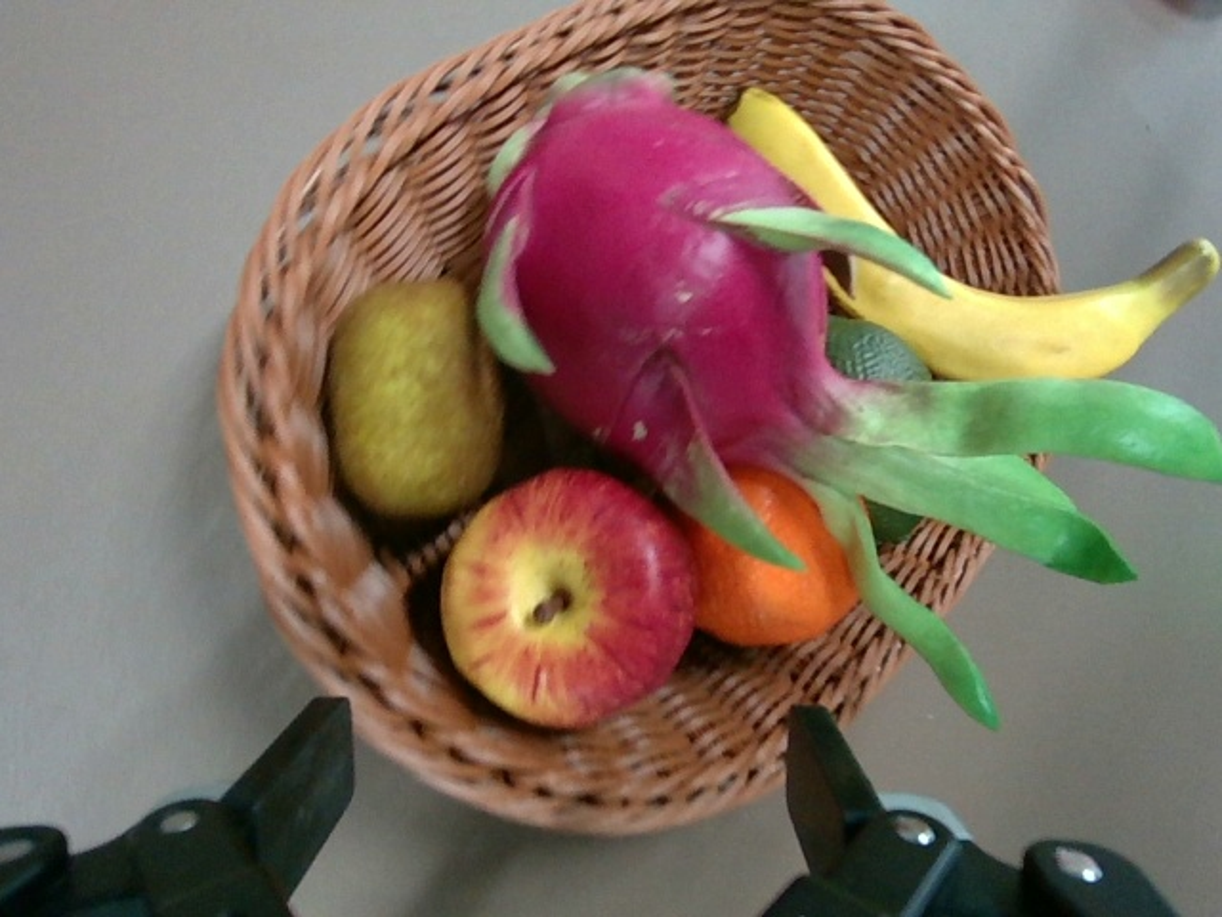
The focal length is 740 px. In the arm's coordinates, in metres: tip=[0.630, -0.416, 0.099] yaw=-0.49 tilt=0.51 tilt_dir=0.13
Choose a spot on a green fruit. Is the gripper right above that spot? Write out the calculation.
Green fruit: at (413, 373)
Spot straight below the gripper: (521, 725)
Offset right in the image ≈ -0.033 m
Offset up in the image ≈ 0.091 m
Image right, in the arm's axes = (cos(yaw), sin(yaw)) = (cos(-0.49), sin(-0.49)) = (0.882, -0.471)
Image up, in the arm's axes = (-sin(yaw), cos(yaw)) = (0.471, 0.882)
Move = offset right × image right + offset up × image up = -0.033 × (0.882, -0.471) + 0.091 × (0.471, 0.882) = (0.014, 0.096) m
Target = tip + move = (0.630, -0.416) + (0.014, 0.096) = (0.644, -0.320) m
Distance to move = √(0.014² + 0.096²) = 0.097 m
Lined up (within 0.02 m)? 0.097 ≥ 0.02, so no
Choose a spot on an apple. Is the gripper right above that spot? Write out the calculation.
Apple: at (569, 574)
Spot straight below the gripper: (521, 725)
Offset right in the image ≈ 0.011 m
Offset up in the image ≈ 0.040 m
Image right, in the arm's axes = (cos(yaw), sin(yaw)) = (cos(-0.49), sin(-0.49)) = (0.882, -0.471)
Image up, in the arm's axes = (-sin(yaw), cos(yaw)) = (0.471, 0.882)
Move = offset right × image right + offset up × image up = 0.011 × (0.882, -0.471) + 0.040 × (0.471, 0.882) = (0.029, 0.030) m
Target = tip + move = (0.630, -0.416) + (0.029, 0.030) = (0.659, -0.386) m
Distance to move = √(0.029² + 0.030²) = 0.042 m
Lined up (within 0.02 m)? 0.042 ≥ 0.02, so no
